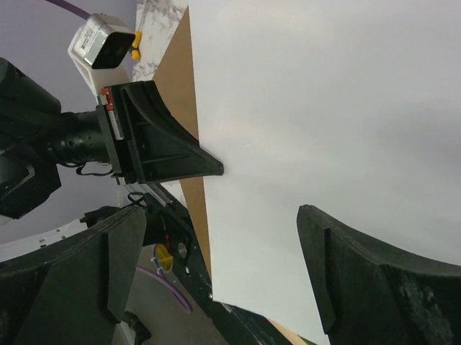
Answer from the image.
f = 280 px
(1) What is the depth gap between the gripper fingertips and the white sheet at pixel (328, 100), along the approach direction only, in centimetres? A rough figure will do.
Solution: The white sheet at pixel (328, 100) is 11 centimetres ahead.
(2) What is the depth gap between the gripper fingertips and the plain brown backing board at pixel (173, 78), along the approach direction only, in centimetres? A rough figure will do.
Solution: The plain brown backing board at pixel (173, 78) is 37 centimetres ahead.
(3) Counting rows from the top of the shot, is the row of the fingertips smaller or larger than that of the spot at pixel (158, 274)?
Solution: The row number is smaller for the fingertips.
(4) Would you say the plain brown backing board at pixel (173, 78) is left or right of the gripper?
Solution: I'd say left.
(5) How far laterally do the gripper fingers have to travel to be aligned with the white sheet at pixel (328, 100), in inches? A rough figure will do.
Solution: 3 inches to the right, more or less.
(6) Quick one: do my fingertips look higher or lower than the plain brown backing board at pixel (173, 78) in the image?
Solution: In the image, the fingertips appear lower than the plain brown backing board at pixel (173, 78).
